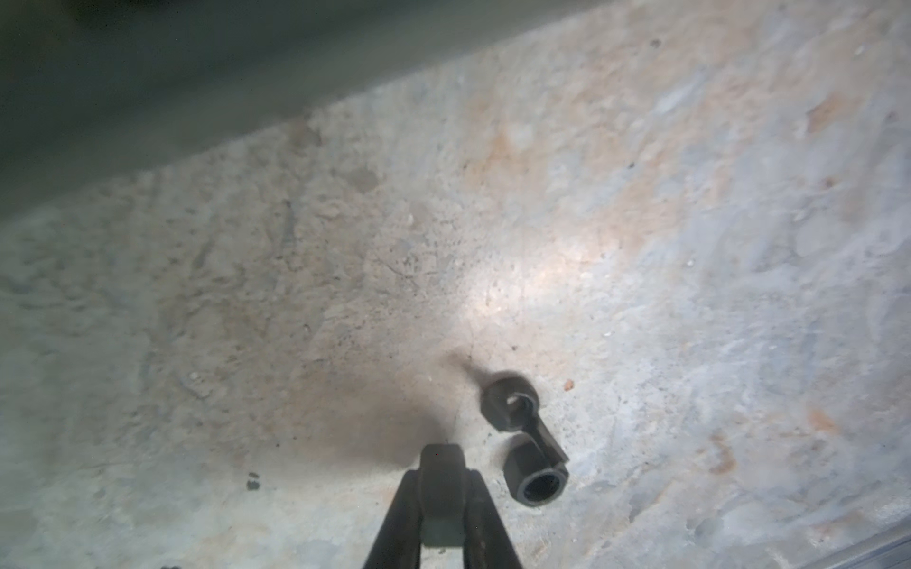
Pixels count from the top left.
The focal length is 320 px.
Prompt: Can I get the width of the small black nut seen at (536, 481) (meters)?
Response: 0.021

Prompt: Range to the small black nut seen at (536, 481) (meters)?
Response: 0.104

